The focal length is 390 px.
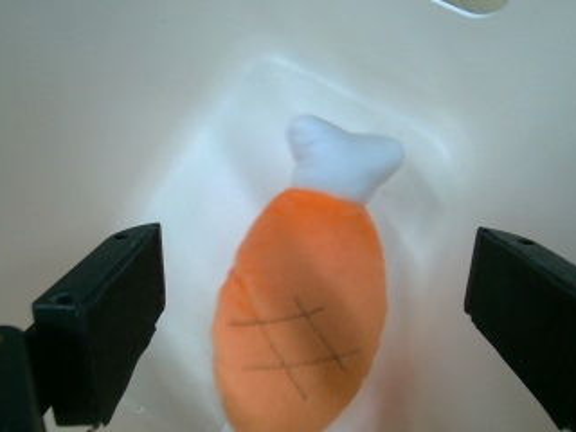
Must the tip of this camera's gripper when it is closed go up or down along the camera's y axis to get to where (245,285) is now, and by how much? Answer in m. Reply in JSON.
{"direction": "down", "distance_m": 0.027}

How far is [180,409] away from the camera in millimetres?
217

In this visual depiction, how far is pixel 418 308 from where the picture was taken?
23.5cm

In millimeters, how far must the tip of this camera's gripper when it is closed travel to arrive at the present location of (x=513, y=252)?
51

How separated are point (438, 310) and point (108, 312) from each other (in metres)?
0.208

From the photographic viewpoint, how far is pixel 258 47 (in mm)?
260

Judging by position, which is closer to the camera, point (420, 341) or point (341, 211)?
point (341, 211)

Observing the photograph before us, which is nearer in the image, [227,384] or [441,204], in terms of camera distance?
[227,384]

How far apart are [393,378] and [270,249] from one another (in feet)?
0.358

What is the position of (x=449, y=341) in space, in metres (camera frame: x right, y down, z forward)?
(0.095, 0.074, 0.232)

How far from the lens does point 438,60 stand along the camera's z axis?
225 millimetres

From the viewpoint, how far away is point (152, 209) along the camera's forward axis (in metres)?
0.238

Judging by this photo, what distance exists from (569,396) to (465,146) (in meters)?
0.201

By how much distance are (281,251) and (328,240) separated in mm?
23

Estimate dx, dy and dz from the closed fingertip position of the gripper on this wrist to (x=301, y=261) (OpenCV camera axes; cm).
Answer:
(0.1, 1.6, 7.8)

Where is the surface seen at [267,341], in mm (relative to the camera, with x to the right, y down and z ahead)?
(-10, 59, 184)

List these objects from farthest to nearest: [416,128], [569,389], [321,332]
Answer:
[416,128], [321,332], [569,389]

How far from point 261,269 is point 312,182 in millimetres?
60

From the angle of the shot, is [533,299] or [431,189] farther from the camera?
[431,189]

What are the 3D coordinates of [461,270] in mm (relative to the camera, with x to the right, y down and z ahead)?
(101, 32, 231)

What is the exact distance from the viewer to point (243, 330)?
0.612ft

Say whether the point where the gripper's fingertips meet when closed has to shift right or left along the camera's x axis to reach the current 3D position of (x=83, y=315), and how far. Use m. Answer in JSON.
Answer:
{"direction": "left", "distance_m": 0.039}

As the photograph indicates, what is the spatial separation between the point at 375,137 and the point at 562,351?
186 mm

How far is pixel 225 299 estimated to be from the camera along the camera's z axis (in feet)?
0.639

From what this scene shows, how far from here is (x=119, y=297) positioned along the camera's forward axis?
74 millimetres

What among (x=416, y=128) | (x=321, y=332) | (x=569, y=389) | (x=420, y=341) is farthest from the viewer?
(x=416, y=128)

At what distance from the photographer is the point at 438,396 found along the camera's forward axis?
0.226 meters
